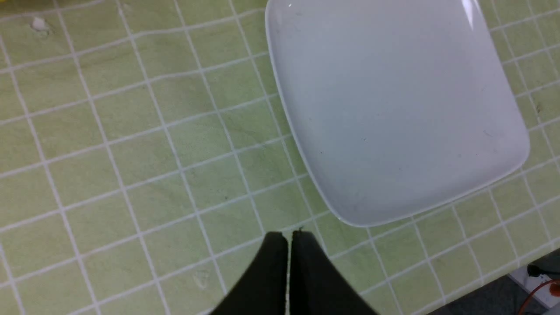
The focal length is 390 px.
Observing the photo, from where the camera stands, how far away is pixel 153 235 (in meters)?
0.325

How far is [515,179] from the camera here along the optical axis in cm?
42.5

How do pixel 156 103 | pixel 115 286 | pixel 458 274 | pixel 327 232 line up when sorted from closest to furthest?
1. pixel 115 286
2. pixel 156 103
3. pixel 327 232
4. pixel 458 274

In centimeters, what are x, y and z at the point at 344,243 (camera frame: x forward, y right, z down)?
(36.6, 5.8, 7.5)

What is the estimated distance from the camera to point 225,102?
35.5 cm

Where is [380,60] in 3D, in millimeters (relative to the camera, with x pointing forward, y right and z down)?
(396, 99, -103)

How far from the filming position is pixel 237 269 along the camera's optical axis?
339 millimetres

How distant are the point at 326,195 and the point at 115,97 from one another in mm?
199

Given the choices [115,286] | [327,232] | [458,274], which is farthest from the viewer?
[458,274]

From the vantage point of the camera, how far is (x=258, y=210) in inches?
13.73

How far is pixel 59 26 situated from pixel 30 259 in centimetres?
18.8

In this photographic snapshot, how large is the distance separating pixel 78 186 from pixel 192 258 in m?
0.107

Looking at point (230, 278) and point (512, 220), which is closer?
point (230, 278)

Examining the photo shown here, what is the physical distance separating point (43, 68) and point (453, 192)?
0.384m

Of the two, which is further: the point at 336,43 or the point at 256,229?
the point at 336,43

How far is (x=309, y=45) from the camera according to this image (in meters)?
0.376

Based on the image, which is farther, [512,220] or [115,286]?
[512,220]

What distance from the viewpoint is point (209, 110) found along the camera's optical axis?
0.347 m

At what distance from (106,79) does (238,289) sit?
11.81 inches

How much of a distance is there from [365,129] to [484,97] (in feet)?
0.472

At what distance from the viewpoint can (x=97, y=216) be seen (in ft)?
1.039

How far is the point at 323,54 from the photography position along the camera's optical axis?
379 mm

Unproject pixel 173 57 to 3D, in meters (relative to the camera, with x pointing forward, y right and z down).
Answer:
(0.346, -0.095, -0.092)
